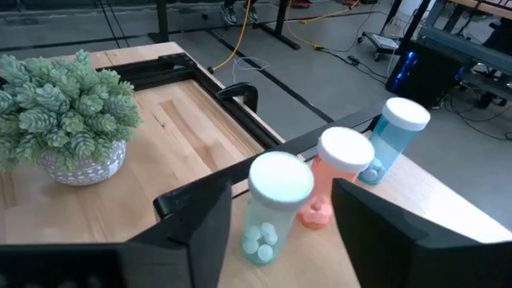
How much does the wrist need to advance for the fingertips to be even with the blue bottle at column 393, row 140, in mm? 62 mm.
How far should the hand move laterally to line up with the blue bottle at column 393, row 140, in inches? 2.9 in right.
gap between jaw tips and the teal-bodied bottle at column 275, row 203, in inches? 0.4 in.
